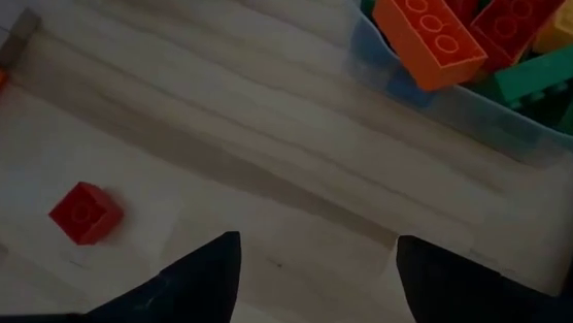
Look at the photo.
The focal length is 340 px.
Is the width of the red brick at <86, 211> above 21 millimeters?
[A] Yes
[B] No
[A] Yes
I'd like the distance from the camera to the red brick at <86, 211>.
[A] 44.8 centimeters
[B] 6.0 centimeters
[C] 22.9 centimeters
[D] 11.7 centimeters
[C] 22.9 centimeters
